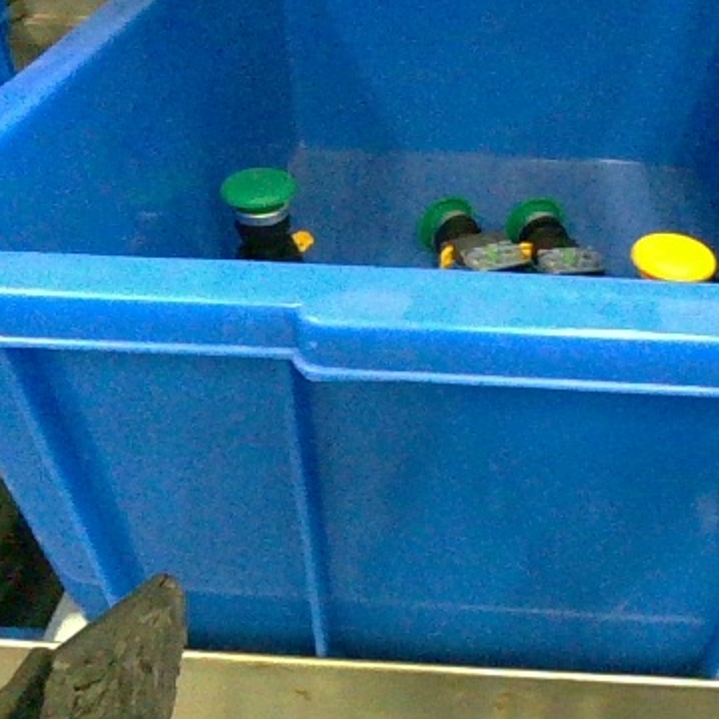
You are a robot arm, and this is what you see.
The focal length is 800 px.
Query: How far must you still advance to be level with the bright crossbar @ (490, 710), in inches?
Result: 4.1 inches
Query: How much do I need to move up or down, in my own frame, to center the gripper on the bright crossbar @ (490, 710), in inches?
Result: 5.6 inches down
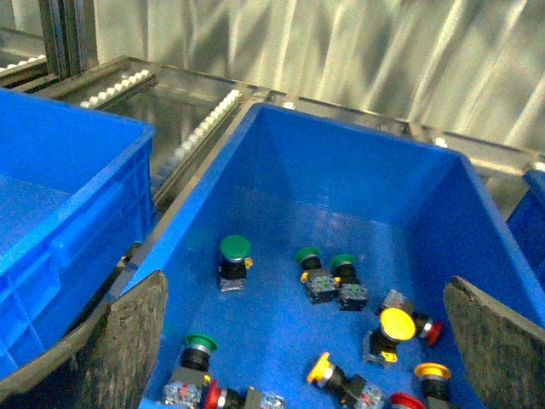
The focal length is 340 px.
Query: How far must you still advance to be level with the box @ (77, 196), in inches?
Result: 8.3 inches
